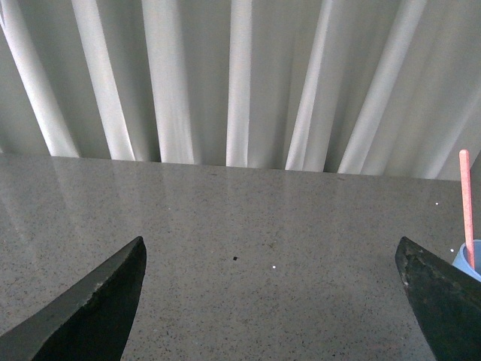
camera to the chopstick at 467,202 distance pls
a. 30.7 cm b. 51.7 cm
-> a
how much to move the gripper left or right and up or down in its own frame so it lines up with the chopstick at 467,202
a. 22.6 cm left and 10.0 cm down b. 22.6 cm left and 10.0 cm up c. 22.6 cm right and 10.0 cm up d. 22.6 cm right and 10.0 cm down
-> d
